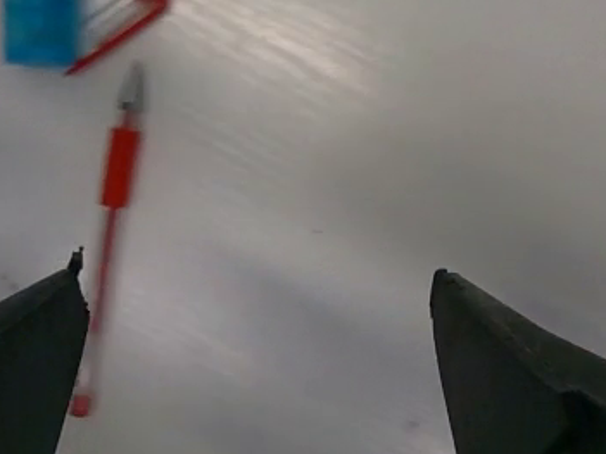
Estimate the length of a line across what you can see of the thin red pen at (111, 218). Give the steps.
Real span: about 13.7 cm
Edge pixels: (77, 417), (138, 65)
Span in the image = sqrt((138 - 77)^2 + (417 - 65)^2) = 357 px
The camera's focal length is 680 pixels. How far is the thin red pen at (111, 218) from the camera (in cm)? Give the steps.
Depth = focal length * real span / span in the image = 680 * 13.7 / 357 = 26.1 cm
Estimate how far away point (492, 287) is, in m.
0.241
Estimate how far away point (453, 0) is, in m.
0.232
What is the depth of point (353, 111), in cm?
24.0
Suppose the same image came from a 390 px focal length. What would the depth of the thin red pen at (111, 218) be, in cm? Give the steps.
Depth = focal length * real span / span in the image = 390 * 13.7 / 357 = 15.0 cm
